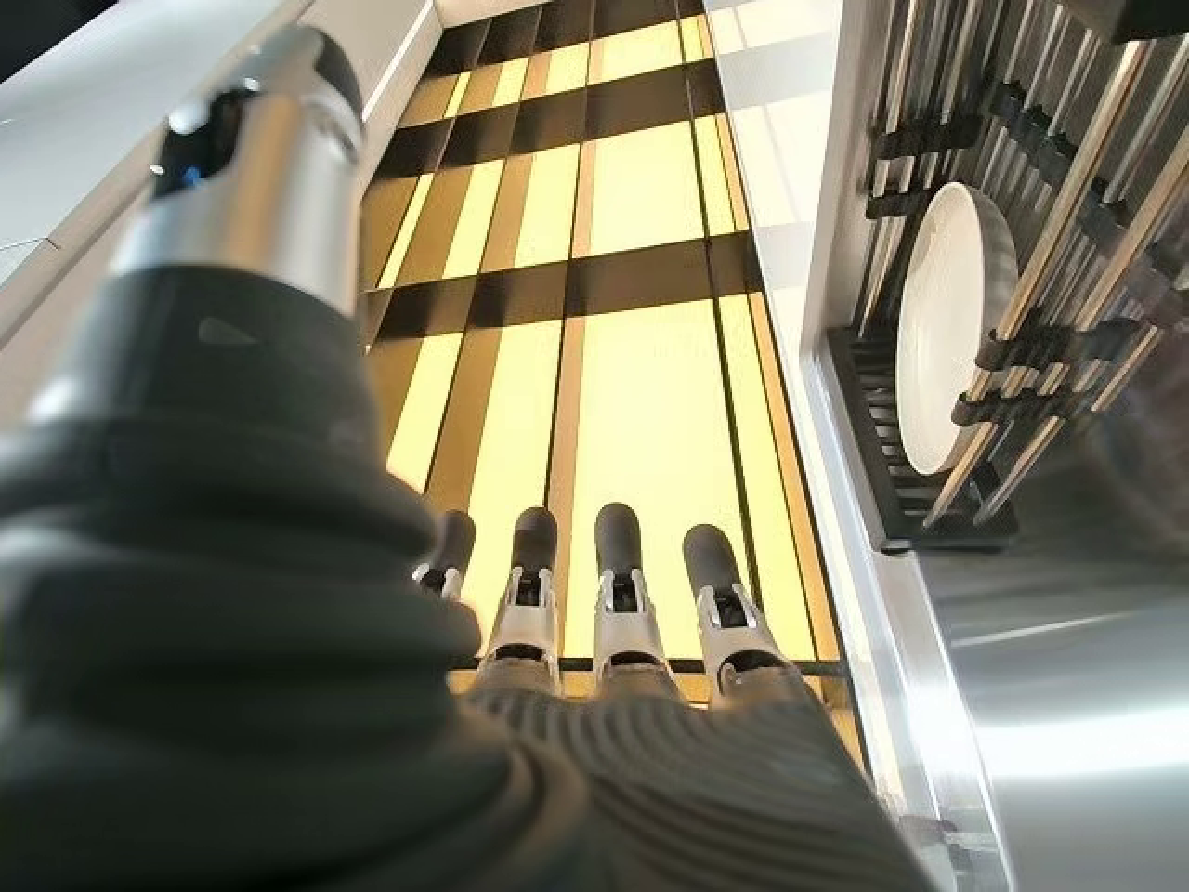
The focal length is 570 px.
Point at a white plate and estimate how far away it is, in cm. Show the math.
Pixel: (963, 277)
Opposite edges: (908, 456), (985, 195)
Size in pixels = √((985 − 908)² + (456 − 195)²) = 272 px
Real size ≈ 18.9 cm
Distance = focal length × real size / size in pixels = 570 × 18.9 / 272 = 39.6 cm
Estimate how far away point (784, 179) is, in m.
0.65
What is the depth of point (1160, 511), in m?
0.38
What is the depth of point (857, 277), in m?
0.49
